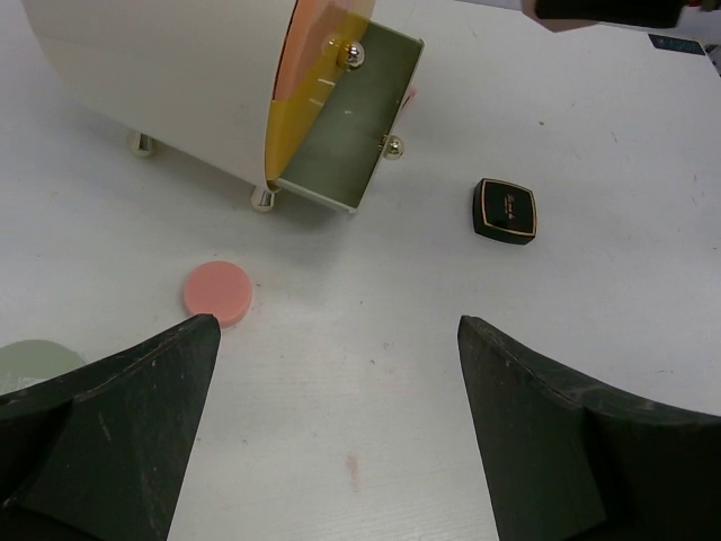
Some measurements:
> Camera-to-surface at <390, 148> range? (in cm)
40.8
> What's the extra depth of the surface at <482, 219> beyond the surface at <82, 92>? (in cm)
14.4
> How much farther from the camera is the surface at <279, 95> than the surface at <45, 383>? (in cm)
17.3
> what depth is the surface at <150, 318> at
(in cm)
36.2
